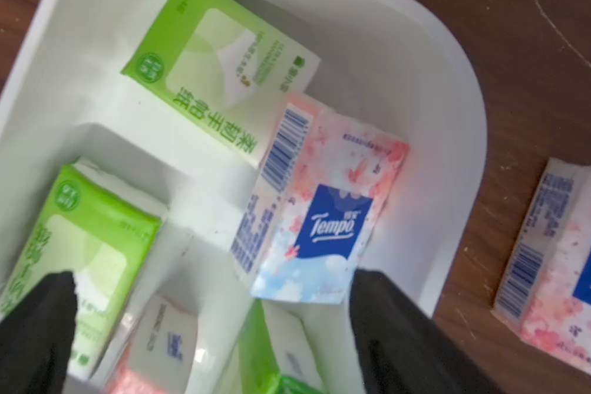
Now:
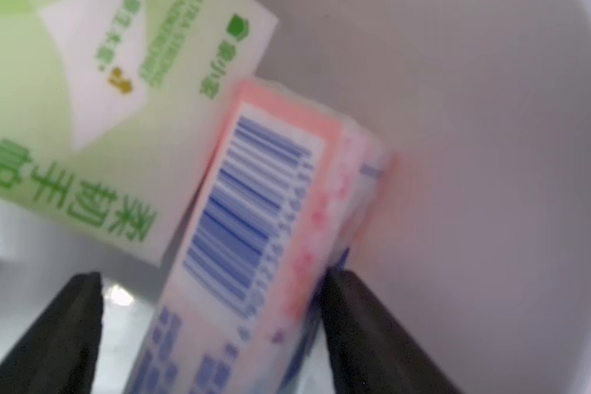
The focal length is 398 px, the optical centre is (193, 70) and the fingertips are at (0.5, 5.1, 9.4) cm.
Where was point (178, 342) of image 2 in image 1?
[256, 206]
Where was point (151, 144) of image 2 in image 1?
[257, 110]
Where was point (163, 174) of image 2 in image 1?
[262, 124]
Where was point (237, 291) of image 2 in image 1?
[278, 182]
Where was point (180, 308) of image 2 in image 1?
[258, 192]
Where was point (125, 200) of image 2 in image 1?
[244, 133]
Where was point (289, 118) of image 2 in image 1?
[302, 106]
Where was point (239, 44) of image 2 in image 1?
[299, 69]
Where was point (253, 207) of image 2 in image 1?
[287, 147]
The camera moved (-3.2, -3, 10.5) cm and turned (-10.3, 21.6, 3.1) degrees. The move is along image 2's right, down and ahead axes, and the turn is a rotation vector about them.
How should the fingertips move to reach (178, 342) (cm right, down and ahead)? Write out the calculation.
Same point in image 1: (256, 206)
Lens distortion: small
Corrected for the turn = (256, 206) rotated by (10.3, -21.6, -3.1) degrees = (109, 131)
Disparity in y = 131 - 342 = -211 px
Pixels from centre = 131 - 70 = 61 px
Depth = (focal length * move down - pixels from centre * move ahead) / disparity = (398 * (-3) - 61 * 10.5) / (-211) = (-1194 - 640.5) / (-211) = -1834.5 / (-211) = 8.7 cm
Right of the camera ~ -0.3 cm
Down from the camera ~ 5.5 cm
Offset = (right, down, depth) - fingertips = (-0.3, 5.5, 8.7) - (0.5, 5.1, 9.4) = (-0.8, 0.4, -0.7) cm
Would the fingertips close on that exact spot? yes
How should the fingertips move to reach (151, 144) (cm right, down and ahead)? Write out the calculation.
Same point in image 1: (257, 110)
Lens distortion: small
Corrected for the turn = (257, 110) rotated by (10.3, -21.6, -3.1) degrees = (105, 38)
Disparity in y = 38 - 144 = -106 px
Pixels from centre = 38 - 70 = -32 px
Depth = (focal length * move down - pixels from centre * move ahead) / disparity = (398 * (-3) - (-32) * 10.5) / (-106) = (-1194 - (-336)) / (-106) = -858 / (-106) = 8.1 cm
Right of the camera = (x - centre x) * depth / focal length = (151 - 193) * 8.1 / 398 = -0.9 cm
Down from the camera = (y - centre y) * depth / focal length = (144 - 70) * 8.1 / 398 = 1.5 cm
Offset = (right, down, depth) - fingertips = (-0.9, 1.5, 8.1) - (0.5, 5.1, 9.4) = (-1.4, -3.6, -1.3) cm
Would the fingertips close on that exact spot? no
